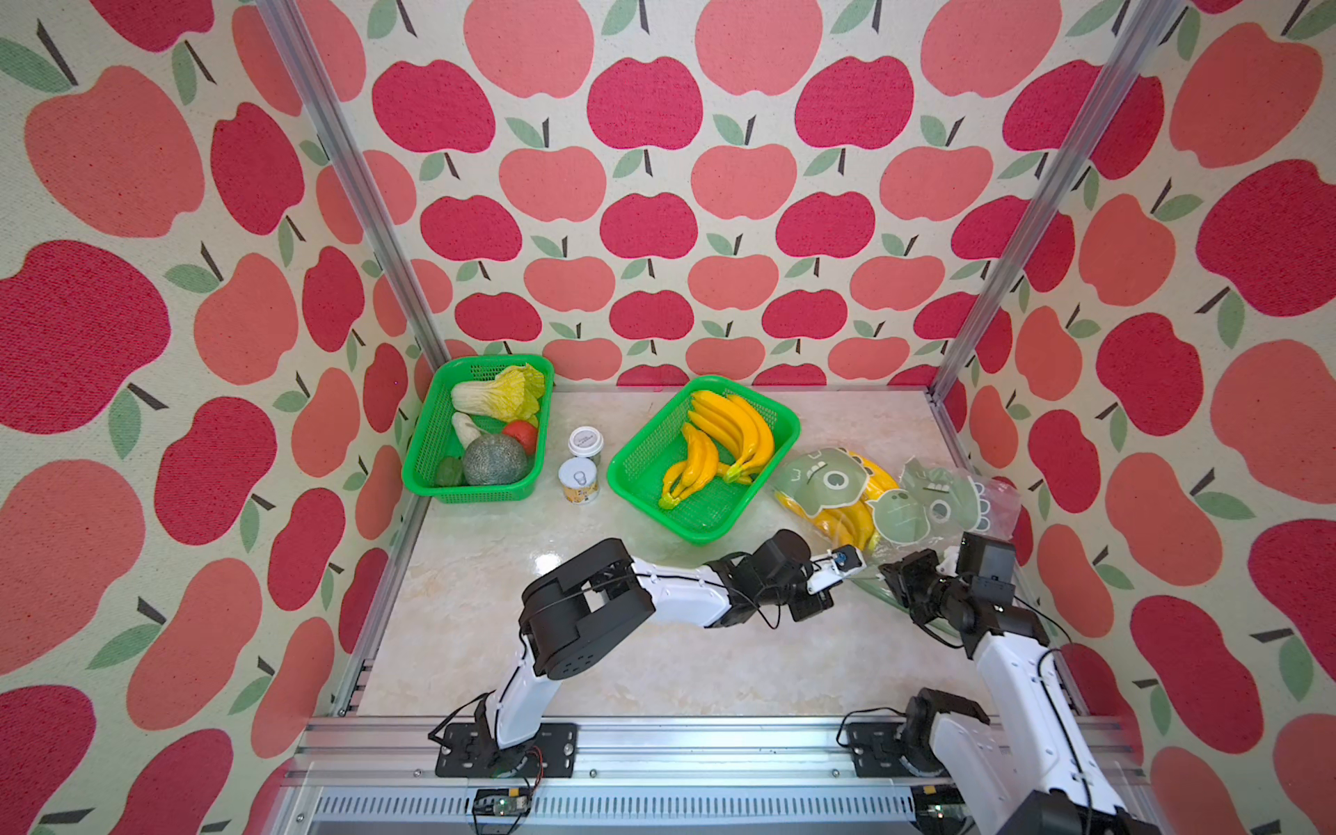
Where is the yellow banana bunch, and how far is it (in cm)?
(738, 425), 104.3 cm
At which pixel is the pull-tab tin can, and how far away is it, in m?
(578, 476), 1.008 m
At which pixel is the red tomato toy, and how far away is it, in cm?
(522, 431), 105.7 cm
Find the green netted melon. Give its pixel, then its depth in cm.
(489, 458), 96.1 cm
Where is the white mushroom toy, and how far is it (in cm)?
(465, 431), 110.1 cm
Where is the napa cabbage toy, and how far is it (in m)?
(513, 394), 1.086 m
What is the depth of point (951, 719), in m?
0.638
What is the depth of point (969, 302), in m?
1.089
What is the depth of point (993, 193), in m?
0.914
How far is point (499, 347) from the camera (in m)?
1.190
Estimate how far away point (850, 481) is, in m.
0.940
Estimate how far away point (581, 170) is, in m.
0.892
